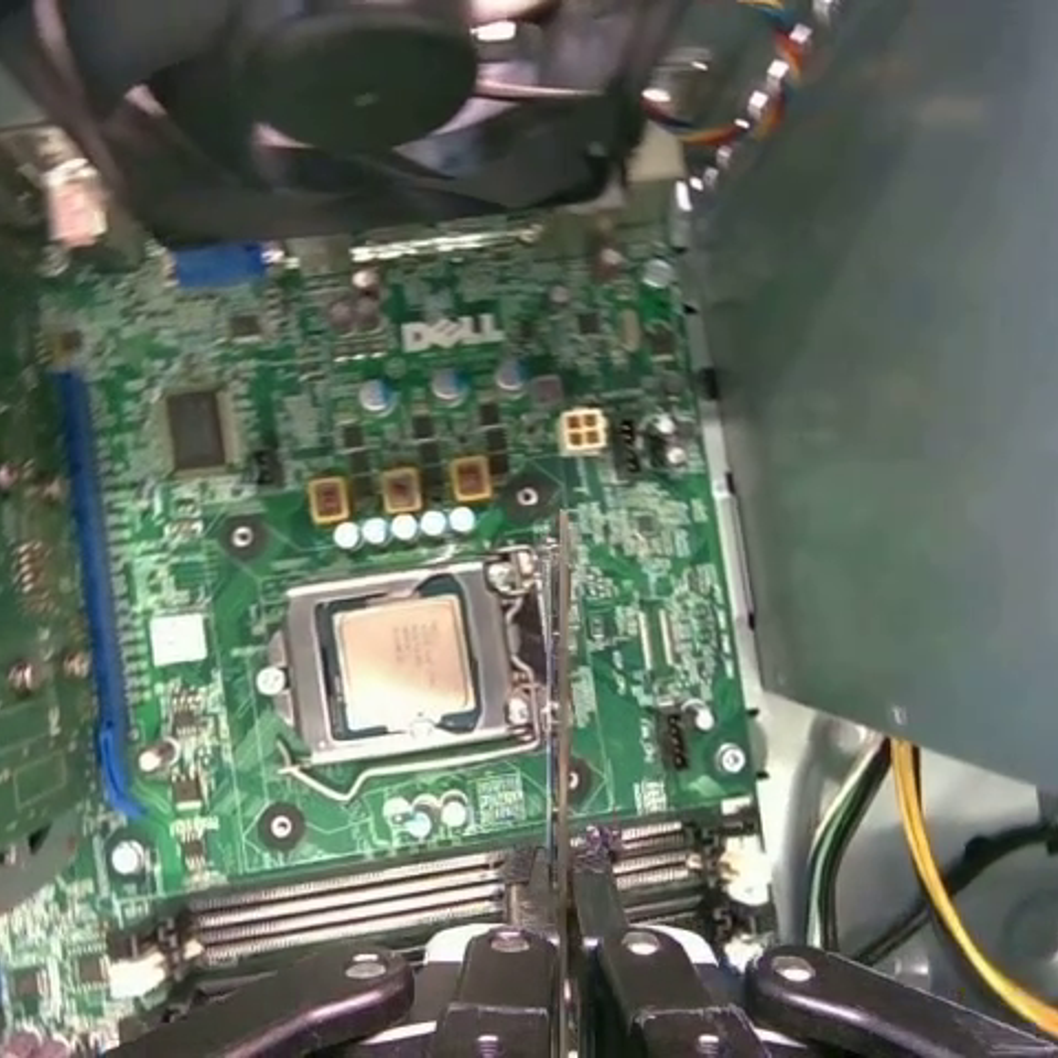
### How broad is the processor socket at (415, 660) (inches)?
1.8 inches

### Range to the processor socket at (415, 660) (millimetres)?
223 millimetres

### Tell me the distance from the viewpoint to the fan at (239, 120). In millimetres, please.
150 millimetres

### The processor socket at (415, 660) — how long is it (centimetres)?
6.6 centimetres

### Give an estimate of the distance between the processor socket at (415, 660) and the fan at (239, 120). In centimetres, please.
12.9 centimetres

